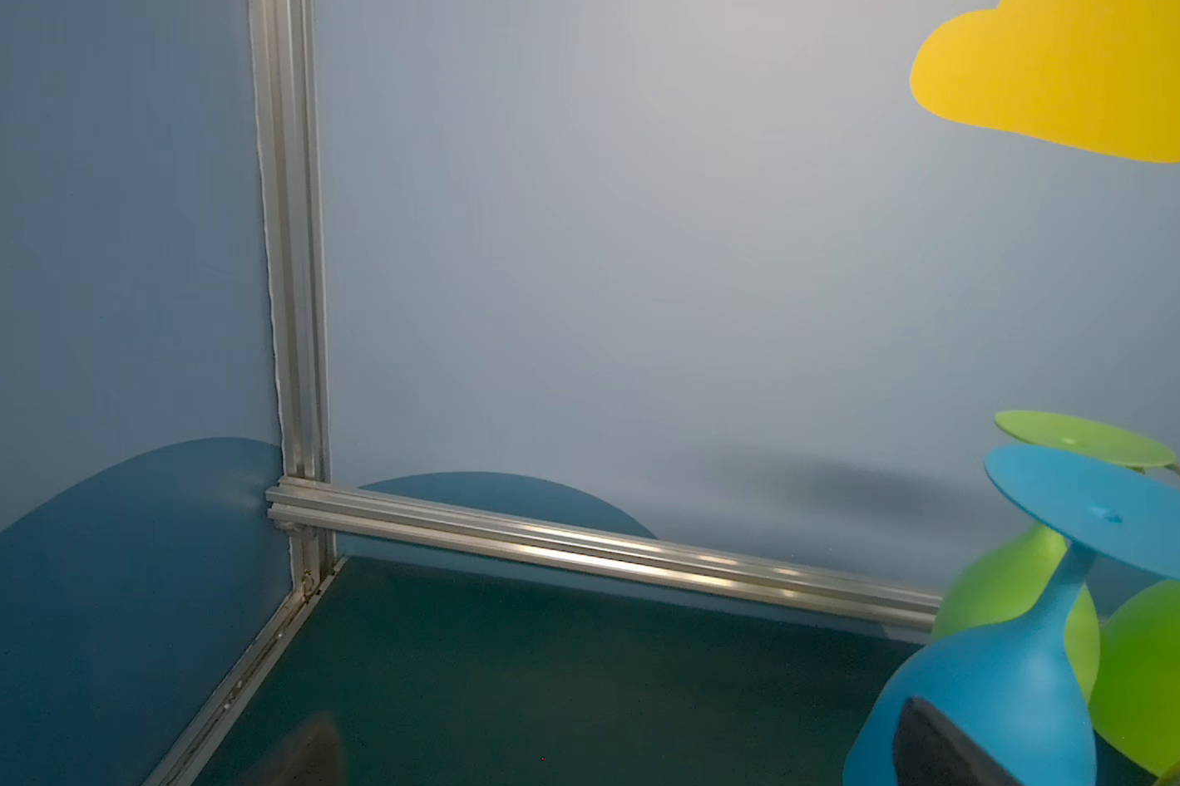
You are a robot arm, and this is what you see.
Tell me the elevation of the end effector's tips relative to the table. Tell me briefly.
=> The drop is 34 centimetres.
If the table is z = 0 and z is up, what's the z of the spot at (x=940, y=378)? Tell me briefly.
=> It's 27 centimetres up.
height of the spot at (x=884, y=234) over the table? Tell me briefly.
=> Its height is 38 centimetres.
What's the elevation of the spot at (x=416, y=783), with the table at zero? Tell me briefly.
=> Its height is 0 centimetres.
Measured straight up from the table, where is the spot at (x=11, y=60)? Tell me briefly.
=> Its height is 40 centimetres.
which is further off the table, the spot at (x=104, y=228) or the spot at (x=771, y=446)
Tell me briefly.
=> It's the spot at (x=104, y=228).
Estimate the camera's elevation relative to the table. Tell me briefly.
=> It's 43 centimetres up.
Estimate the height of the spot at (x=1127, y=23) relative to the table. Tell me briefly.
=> Its height is 54 centimetres.
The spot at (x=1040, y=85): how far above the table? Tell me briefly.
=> Its height is 49 centimetres.
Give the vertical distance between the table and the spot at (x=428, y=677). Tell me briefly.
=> Its height is 0 centimetres.
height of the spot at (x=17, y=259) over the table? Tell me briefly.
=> It's 31 centimetres up.
